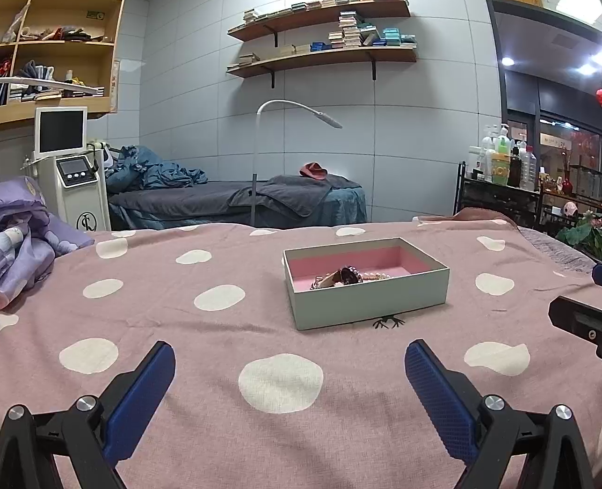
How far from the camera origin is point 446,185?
4.617 ft

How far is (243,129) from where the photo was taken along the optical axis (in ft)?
6.273

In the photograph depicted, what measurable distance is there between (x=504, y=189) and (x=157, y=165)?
6.647 feet

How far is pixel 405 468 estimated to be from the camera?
0.133 metres

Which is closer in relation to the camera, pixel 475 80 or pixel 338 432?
pixel 338 432

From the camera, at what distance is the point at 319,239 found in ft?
2.020

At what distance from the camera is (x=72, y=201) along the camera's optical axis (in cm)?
107.3

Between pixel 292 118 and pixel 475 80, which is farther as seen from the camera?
pixel 292 118

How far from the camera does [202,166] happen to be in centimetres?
216.8

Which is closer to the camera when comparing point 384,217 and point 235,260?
point 235,260

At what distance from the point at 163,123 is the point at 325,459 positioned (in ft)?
9.156

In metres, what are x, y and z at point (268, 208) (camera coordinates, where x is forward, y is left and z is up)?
(1.094, 0.125, 0.139)

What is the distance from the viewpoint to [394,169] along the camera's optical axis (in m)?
1.526

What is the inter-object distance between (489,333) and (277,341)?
0.758 feet

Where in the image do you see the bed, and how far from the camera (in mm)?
(280, 448), 156 mm

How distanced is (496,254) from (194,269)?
55.4 cm

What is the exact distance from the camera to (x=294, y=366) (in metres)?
0.232

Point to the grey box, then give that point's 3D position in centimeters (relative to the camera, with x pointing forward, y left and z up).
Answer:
[366, 292], at (31.2, -7.3, -5.3)

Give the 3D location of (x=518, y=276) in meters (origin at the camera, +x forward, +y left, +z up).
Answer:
(0.369, -0.356, -0.046)
